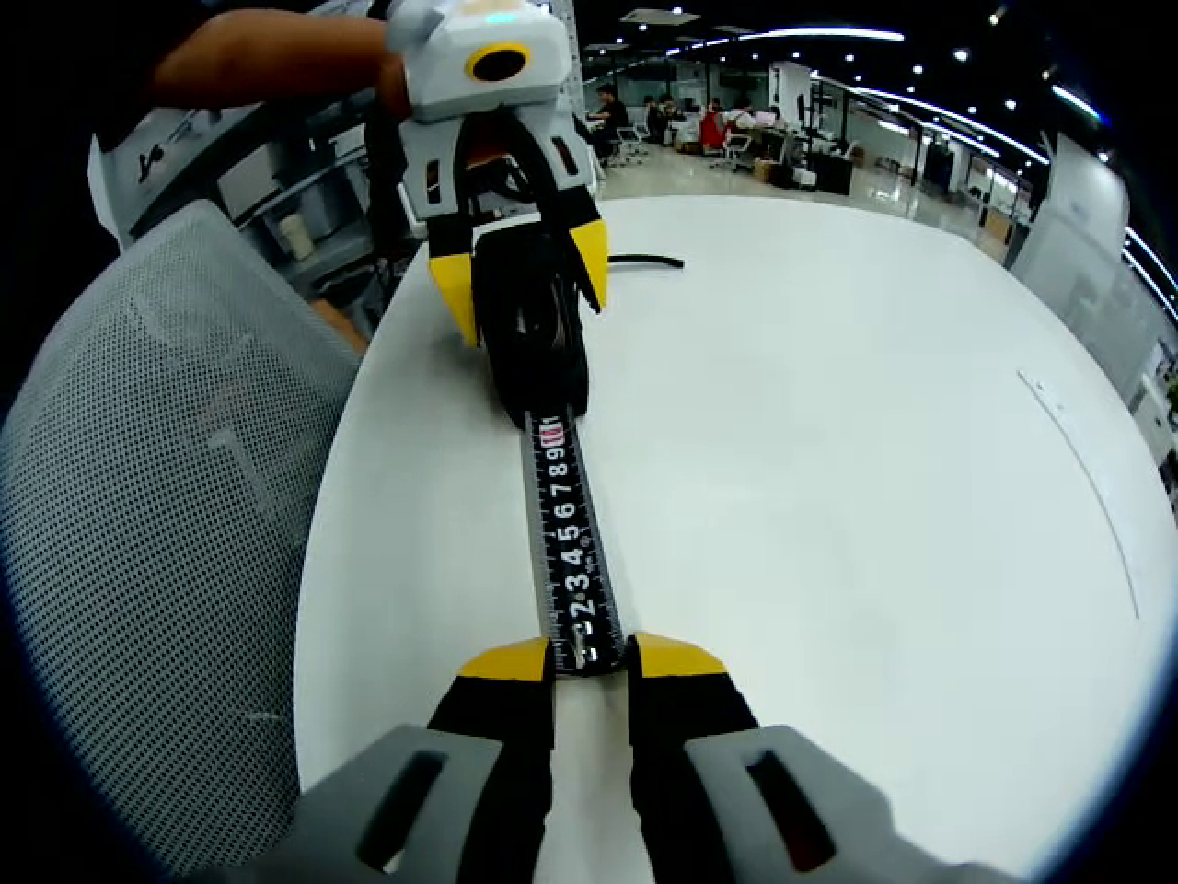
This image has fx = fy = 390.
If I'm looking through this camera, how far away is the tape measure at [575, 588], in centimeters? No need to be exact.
12
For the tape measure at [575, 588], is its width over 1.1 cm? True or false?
true
